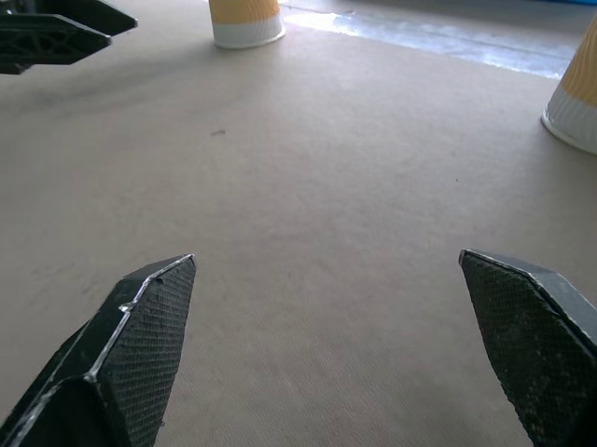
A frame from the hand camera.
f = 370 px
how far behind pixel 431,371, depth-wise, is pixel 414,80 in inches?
5.6

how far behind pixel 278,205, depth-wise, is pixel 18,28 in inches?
2.2

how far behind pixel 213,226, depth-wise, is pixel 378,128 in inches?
1.8

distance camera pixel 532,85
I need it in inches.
8.7

